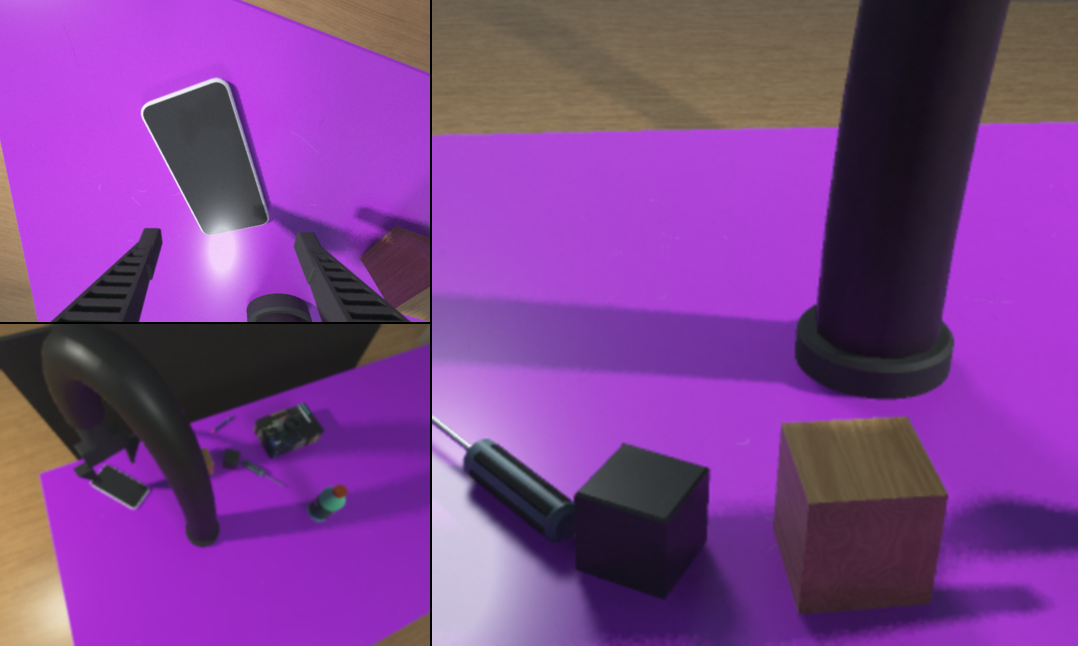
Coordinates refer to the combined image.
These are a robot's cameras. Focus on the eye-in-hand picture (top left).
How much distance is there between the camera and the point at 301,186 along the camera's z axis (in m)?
0.209

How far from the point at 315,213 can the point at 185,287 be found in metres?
0.208

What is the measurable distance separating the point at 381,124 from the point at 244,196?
0.421 ft

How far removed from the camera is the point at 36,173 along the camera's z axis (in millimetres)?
219

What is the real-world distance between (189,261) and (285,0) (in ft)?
3.020

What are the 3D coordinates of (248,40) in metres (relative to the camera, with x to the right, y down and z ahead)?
(0.024, -0.084, 0.150)

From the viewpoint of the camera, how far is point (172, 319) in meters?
0.352

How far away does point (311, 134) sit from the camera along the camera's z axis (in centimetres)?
18.3

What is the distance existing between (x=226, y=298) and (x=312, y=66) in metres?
0.316

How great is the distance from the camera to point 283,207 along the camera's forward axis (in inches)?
8.80

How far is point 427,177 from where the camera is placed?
19.8 centimetres

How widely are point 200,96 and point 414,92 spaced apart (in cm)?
16.1

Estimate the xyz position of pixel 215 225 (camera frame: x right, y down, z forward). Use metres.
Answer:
(0.000, 0.070, 0.231)

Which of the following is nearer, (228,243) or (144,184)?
(144,184)

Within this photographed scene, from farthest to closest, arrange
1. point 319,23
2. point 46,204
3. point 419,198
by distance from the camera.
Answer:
1. point 319,23
2. point 46,204
3. point 419,198

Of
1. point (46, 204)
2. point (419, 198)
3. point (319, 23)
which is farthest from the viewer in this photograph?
point (319, 23)

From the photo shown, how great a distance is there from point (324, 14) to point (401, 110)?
2.772 feet

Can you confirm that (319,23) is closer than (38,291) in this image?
No

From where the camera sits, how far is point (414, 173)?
0.643 ft

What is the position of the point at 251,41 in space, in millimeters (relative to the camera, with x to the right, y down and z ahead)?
(25, -84, 151)

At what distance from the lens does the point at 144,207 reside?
0.766 feet

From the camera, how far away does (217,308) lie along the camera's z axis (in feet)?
1.077
